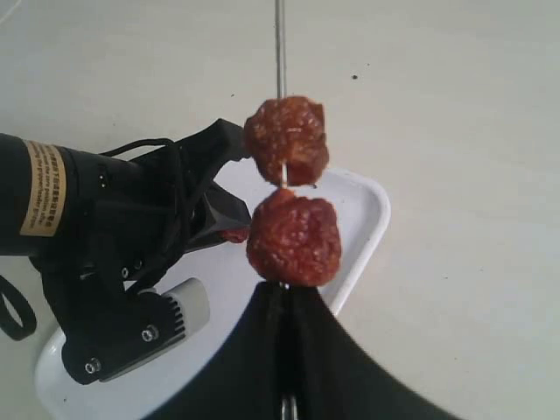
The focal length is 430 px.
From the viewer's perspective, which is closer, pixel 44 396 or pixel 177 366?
pixel 177 366

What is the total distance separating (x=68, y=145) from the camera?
1.582 feet

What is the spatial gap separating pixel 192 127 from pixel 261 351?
0.366m

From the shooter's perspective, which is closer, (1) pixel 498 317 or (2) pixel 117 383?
(1) pixel 498 317

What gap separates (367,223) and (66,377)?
25.4cm

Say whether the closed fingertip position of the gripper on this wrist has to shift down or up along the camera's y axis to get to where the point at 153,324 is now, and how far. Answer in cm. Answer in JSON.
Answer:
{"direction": "down", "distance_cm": 2.5}

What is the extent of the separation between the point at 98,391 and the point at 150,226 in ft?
0.587

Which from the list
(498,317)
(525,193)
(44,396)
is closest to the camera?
(498,317)

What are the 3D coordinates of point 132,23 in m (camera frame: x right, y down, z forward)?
(-0.191, -0.222, 0.568)

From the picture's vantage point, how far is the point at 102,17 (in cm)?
60.4

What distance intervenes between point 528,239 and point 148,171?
225 millimetres

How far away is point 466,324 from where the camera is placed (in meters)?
0.251

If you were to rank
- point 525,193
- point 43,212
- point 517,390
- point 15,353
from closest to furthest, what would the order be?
point 43,212
point 517,390
point 525,193
point 15,353

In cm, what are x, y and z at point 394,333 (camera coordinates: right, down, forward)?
(7.0, 8.5, 26.3)

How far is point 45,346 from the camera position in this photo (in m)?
0.342

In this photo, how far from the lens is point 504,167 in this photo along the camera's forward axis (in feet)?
0.952

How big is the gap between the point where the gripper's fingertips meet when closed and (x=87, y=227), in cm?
10.7

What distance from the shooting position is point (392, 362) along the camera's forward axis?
0.837 ft

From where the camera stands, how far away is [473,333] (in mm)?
247

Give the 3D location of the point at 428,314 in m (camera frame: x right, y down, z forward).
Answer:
(0.090, 0.073, 0.261)

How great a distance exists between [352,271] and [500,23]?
24.1cm

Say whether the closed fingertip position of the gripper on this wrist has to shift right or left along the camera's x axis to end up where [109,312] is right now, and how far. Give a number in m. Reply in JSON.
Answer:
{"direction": "left", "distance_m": 0.076}

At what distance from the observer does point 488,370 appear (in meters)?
0.236

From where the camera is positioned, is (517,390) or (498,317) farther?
(498,317)

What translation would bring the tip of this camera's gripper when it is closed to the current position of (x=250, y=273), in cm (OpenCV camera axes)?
(-2.2, 2.5, 19.7)

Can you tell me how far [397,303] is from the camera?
0.271 m

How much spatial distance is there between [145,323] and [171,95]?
32.0cm
